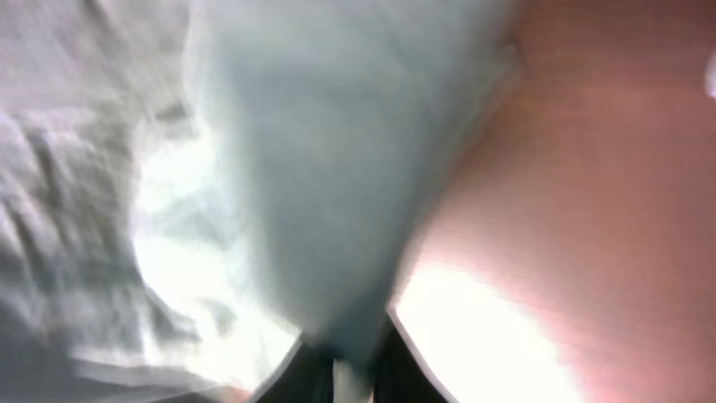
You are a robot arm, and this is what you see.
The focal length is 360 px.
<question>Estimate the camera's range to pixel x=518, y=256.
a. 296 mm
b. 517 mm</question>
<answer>a</answer>
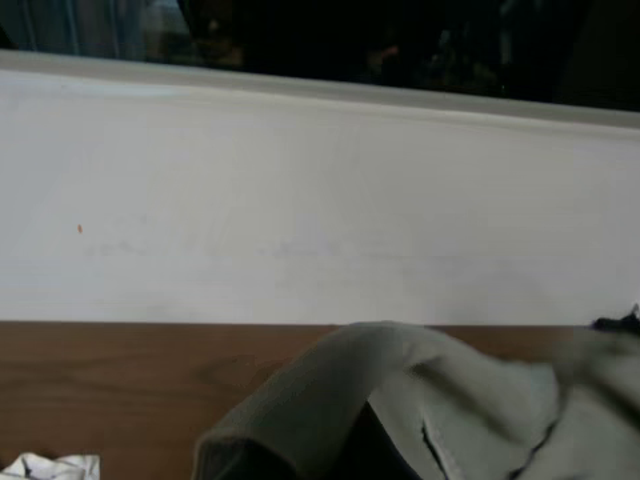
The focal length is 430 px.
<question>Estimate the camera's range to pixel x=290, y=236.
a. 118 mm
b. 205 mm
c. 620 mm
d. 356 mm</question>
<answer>c</answer>
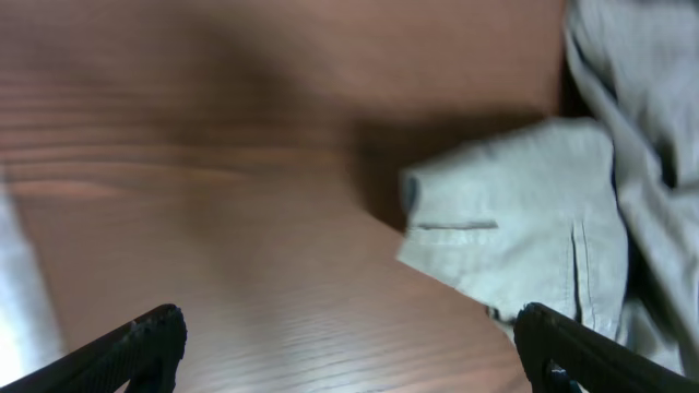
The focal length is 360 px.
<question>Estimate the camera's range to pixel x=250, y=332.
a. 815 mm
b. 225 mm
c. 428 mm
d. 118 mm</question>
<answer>b</answer>
